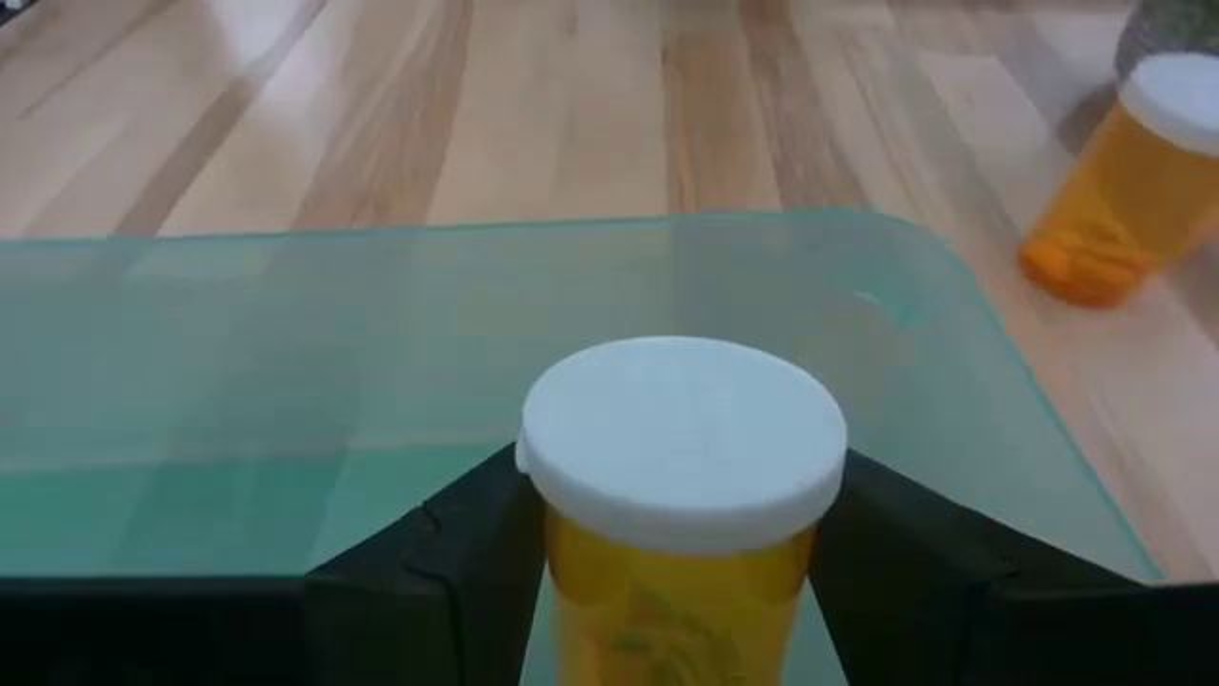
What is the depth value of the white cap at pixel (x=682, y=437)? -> About 7.9 cm.
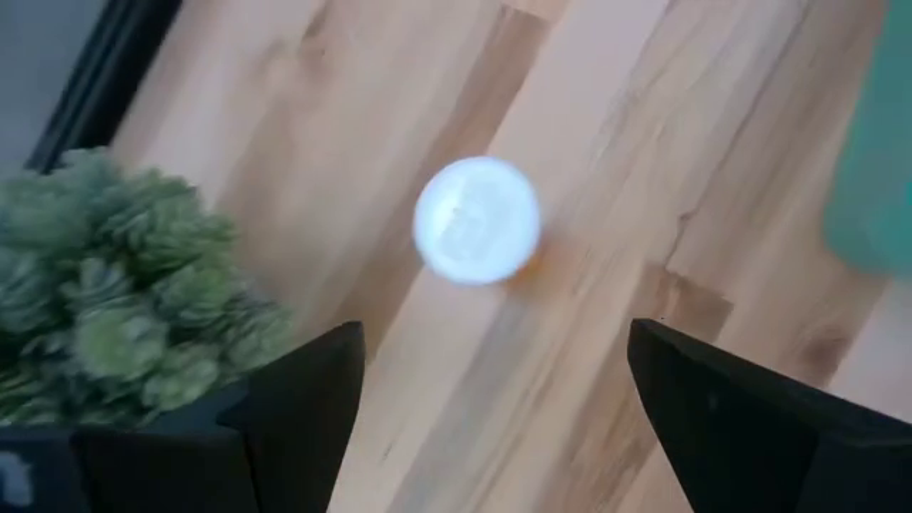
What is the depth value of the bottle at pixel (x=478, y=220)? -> About 16.8 cm.
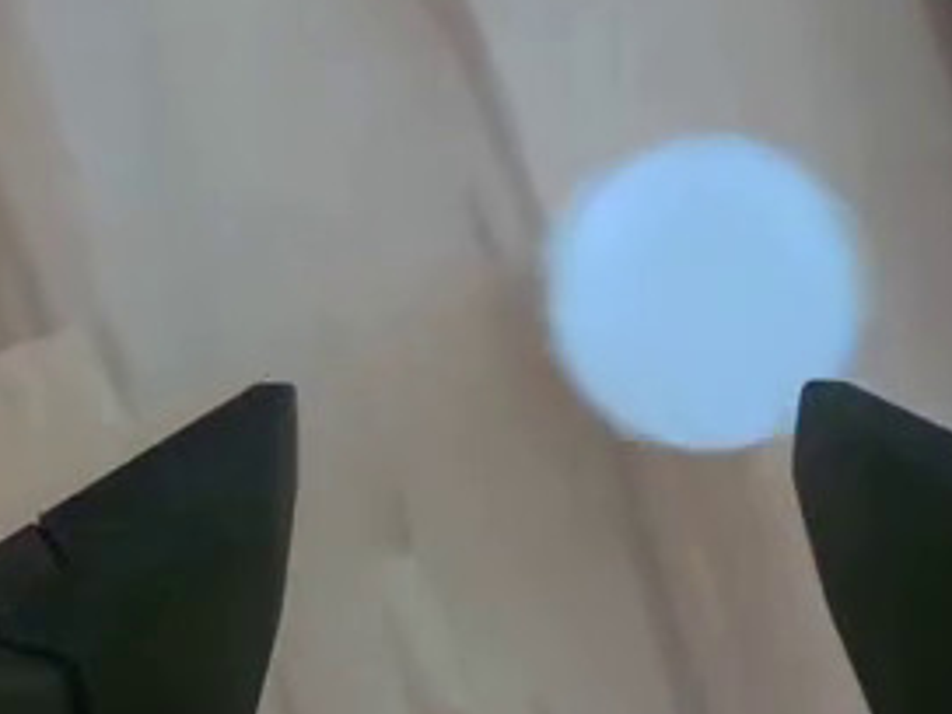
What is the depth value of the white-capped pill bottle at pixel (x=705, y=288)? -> About 16.1 cm.
